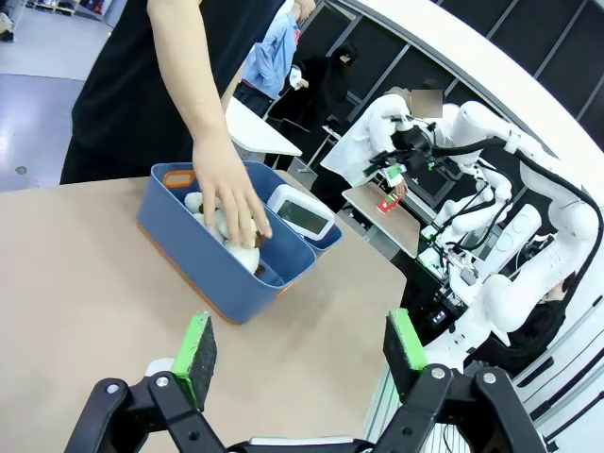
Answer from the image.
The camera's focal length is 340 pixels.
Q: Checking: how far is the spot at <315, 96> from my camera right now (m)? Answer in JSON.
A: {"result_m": 3.00}
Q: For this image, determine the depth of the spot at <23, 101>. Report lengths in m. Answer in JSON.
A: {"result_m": 1.77}
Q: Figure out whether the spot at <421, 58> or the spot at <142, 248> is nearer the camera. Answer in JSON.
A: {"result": "spot at <142, 248>"}
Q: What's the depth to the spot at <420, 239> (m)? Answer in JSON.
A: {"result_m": 2.21}
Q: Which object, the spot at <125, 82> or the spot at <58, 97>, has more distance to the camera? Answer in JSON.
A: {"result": "spot at <58, 97>"}
